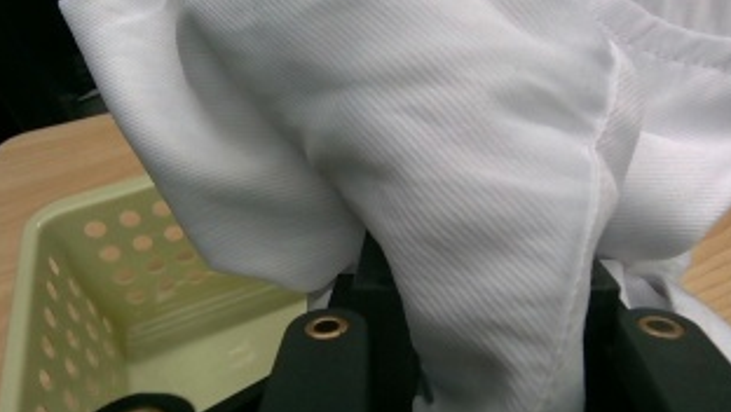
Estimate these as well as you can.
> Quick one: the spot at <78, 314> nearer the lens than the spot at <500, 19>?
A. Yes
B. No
B
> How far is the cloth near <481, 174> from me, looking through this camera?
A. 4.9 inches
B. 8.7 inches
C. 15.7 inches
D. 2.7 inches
D
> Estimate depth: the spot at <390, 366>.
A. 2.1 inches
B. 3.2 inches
B
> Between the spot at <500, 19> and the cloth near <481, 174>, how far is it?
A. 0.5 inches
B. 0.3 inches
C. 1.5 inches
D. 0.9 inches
D
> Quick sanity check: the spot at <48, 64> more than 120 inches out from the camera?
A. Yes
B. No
B
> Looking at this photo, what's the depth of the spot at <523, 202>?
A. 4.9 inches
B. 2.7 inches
B
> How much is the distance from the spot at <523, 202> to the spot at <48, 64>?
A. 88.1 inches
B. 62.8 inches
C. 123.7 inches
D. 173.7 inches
B
